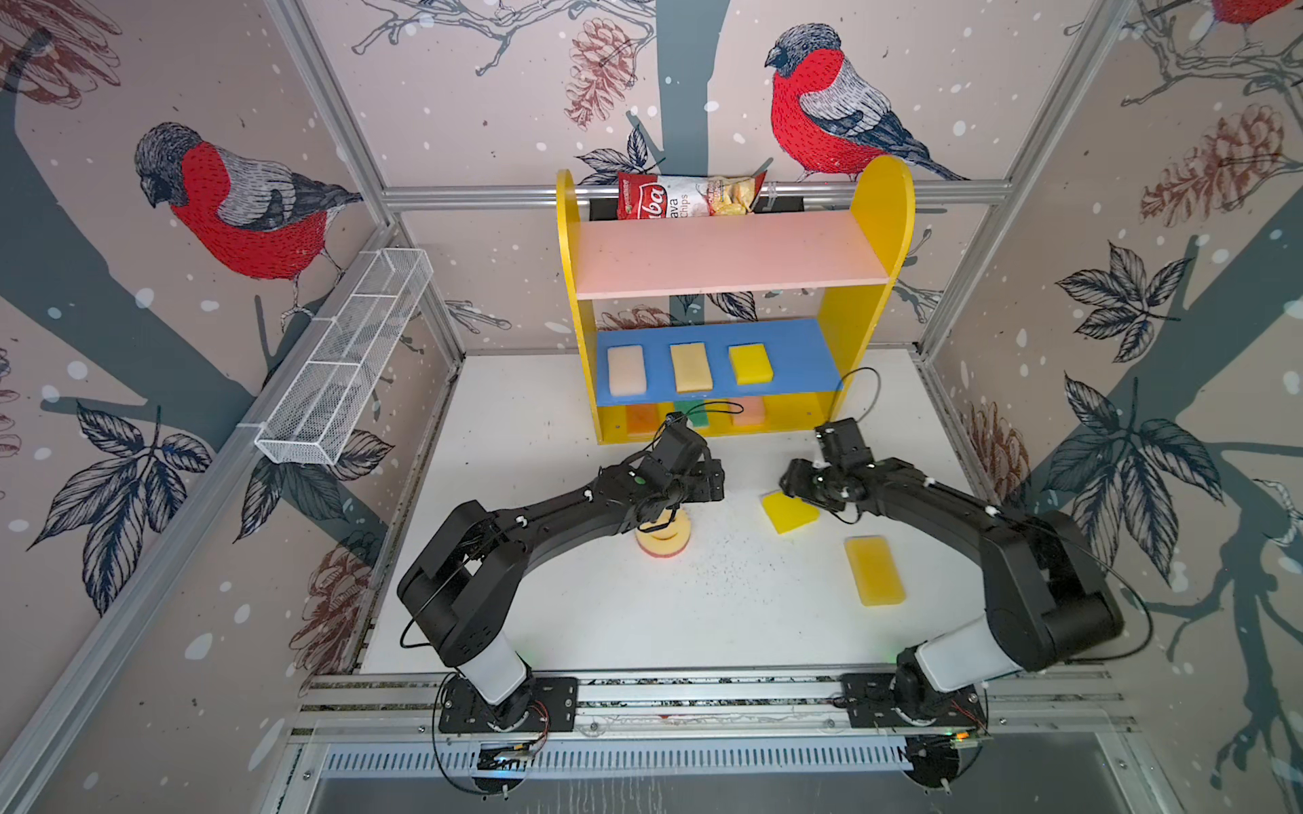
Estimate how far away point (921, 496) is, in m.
0.59
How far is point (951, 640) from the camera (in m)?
0.58
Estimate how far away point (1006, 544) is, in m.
0.46
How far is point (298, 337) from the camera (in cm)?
74.8
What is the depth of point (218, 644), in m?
0.62
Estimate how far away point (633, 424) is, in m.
1.07
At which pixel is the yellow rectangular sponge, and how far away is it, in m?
(875, 572), 0.871 m
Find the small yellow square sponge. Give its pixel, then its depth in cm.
(751, 363), 99.5 cm
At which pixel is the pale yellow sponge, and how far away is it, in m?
(693, 372), 0.980 m
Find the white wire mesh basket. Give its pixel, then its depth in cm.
(322, 410), 72.5 cm
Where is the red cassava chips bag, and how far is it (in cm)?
(640, 195), 87.9 cm
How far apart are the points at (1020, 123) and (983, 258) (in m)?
0.26
